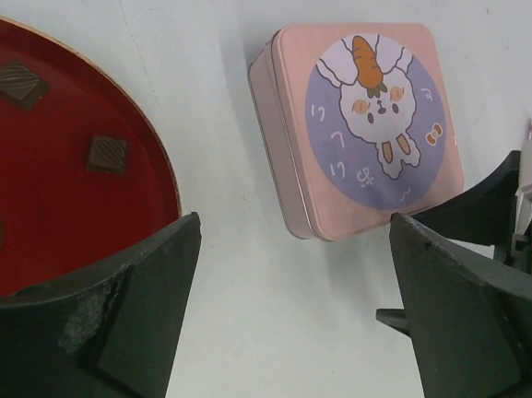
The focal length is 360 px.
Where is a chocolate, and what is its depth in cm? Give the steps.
Position in the image: (23, 87)
Endpoints: (9, 100), (30, 71)
Span in pixels = √((30 - 9)² + (100 - 71)²) = 36 px
Physical span ≈ 2.5 cm
Distance = focal length × physical span / span in pixels = 360 × 2.5 / 36 = 25.0 cm
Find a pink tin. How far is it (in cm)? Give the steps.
Position in the image: (351, 105)
Endpoints: (333, 25), (380, 225)
Span in pixels = √((380 - 333)² + (225 - 25)²) = 205 px
Physical span ≈ 17.6 cm
Distance = focal length × physical span / span in pixels = 360 × 17.6 / 205 = 30.9 cm
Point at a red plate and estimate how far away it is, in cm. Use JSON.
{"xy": [68, 216], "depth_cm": 25.7}
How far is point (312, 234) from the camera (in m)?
0.294
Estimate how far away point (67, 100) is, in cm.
26.4
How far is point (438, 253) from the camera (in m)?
0.099
